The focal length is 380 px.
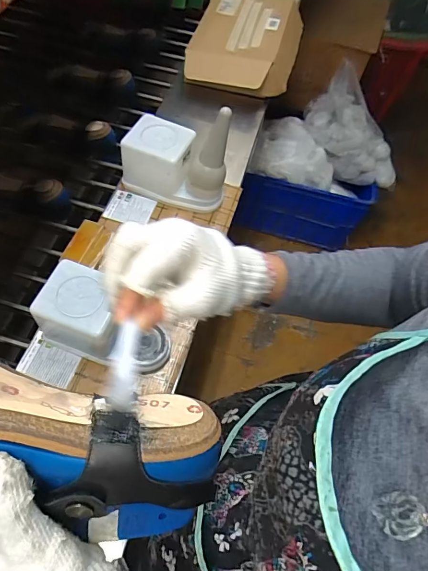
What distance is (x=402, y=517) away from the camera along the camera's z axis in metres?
0.177

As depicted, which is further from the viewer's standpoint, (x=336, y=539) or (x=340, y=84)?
(x=340, y=84)

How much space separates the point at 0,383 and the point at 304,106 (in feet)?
5.404

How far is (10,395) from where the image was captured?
20.6cm

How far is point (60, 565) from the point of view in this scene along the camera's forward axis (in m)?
0.196

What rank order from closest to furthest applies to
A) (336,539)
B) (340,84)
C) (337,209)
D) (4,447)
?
(336,539)
(4,447)
(340,84)
(337,209)

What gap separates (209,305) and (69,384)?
14.20 inches

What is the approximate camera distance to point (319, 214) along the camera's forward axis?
164.3 centimetres

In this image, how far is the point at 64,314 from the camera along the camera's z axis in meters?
0.486

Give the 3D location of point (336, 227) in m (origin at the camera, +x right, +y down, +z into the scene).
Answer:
(0.497, -0.230, 1.685)

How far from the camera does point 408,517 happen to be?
0.576 feet

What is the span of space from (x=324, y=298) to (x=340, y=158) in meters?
1.332

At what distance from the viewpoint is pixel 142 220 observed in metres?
0.721

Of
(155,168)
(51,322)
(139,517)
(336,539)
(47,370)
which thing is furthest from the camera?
(155,168)

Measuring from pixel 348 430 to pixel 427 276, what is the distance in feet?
0.576

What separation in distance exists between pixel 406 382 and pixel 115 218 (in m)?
0.600

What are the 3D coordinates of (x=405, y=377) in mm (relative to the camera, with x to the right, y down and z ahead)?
(108, 55, 230)

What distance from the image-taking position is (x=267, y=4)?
40.61 inches

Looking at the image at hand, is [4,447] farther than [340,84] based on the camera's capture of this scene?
No

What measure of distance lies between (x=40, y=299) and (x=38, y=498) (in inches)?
13.05

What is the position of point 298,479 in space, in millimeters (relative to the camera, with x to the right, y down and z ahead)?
(39, 95, 184)

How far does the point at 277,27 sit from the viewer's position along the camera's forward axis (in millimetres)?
1000

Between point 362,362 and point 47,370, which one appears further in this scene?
point 47,370
